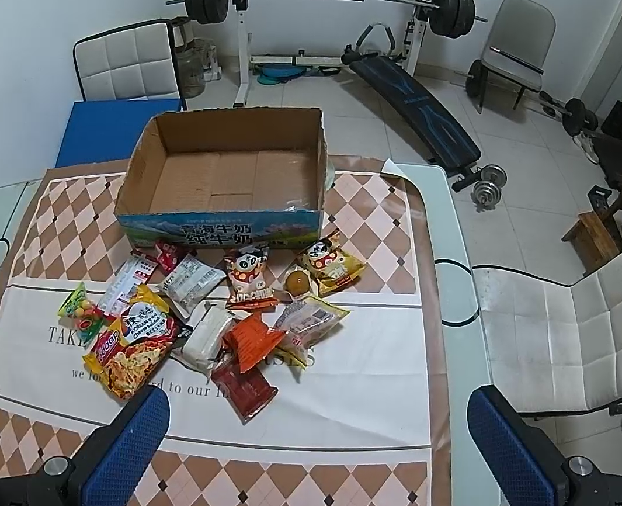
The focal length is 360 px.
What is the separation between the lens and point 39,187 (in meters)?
0.738

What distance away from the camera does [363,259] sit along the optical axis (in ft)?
2.141

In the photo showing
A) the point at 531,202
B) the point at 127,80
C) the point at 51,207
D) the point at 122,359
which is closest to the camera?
the point at 122,359

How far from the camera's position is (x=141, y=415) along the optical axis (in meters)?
0.097

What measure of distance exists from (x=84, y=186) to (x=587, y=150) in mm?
3182

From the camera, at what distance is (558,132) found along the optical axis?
89.39 inches

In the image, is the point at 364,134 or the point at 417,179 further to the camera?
the point at 364,134

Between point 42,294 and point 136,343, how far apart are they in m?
0.290

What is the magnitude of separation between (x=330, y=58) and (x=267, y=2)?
614 mm

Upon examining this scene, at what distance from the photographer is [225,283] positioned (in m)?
0.615

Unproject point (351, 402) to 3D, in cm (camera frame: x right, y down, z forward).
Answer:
(6.1, 22.9, 51.7)

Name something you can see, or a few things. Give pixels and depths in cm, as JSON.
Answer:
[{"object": "dark red packet", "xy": [248, 391], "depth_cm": 50.8}, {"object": "green candy bag", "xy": [79, 315], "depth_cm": 54.0}, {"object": "empty cardboard box", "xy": [134, 169], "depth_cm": 62.5}, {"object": "yellow-red noodle pack", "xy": [134, 356], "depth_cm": 50.4}, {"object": "orange packet", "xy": [254, 341], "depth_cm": 50.5}]

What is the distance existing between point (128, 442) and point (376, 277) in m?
0.575

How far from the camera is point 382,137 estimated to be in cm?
199.2

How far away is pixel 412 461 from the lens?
46.7 cm

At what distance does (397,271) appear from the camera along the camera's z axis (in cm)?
64.1

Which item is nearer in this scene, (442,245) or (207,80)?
(442,245)

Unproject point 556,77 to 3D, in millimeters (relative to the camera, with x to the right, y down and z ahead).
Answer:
(2022, -1530, 2231)
